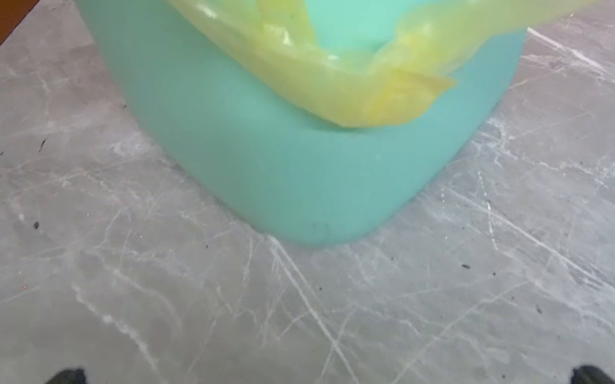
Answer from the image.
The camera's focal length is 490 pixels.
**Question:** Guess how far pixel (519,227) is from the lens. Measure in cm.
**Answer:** 21.9cm

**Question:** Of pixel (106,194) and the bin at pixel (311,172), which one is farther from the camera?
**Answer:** pixel (106,194)

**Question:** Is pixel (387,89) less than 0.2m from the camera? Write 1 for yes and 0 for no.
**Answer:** 1

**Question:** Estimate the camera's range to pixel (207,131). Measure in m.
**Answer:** 0.180m

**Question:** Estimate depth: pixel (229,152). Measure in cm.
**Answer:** 18.1cm

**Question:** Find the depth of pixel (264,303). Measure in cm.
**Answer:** 21.2cm

